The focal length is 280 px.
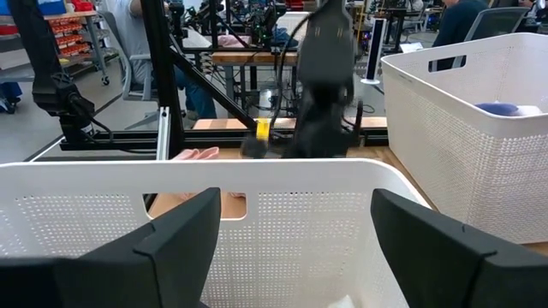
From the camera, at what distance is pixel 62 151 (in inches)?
27.13

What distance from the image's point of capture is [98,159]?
66.1cm

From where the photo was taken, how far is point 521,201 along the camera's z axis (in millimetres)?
356

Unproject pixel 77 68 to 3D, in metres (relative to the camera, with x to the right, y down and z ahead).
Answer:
(-2.834, -1.241, 4.006)

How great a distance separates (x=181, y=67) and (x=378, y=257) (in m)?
0.540

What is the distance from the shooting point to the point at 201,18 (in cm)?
200.8

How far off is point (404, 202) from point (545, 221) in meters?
0.444

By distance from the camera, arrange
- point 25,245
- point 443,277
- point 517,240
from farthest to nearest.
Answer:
point 517,240
point 25,245
point 443,277

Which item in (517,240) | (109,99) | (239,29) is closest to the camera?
(517,240)

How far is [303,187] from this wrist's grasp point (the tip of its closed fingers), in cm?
10.5

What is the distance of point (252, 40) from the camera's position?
2.043 m

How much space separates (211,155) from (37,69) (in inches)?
16.61

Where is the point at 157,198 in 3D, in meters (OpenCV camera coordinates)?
(-0.215, 0.083, 0.522)

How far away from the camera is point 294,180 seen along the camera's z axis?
21.1cm

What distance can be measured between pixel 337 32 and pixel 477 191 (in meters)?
0.273

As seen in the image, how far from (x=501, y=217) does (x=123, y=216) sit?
45.6cm

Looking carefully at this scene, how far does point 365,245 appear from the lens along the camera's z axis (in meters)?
0.225

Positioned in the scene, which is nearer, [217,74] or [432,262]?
[432,262]

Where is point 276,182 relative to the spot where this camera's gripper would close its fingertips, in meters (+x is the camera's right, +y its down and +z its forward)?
(-0.007, 0.003, 0.102)

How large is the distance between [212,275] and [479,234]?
0.225 m

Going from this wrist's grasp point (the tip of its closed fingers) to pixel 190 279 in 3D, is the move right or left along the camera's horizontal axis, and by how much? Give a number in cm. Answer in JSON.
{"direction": "left", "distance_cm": 3.2}

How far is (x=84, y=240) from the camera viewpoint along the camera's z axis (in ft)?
0.750

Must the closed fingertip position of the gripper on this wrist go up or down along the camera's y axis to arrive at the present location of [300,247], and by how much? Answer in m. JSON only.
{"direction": "down", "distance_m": 0.061}

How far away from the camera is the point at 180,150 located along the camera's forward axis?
26.80 inches

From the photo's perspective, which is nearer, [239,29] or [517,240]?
[517,240]

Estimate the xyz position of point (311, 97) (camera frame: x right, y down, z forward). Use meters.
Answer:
(0.048, -0.069, 0.344)

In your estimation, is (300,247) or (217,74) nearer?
(300,247)
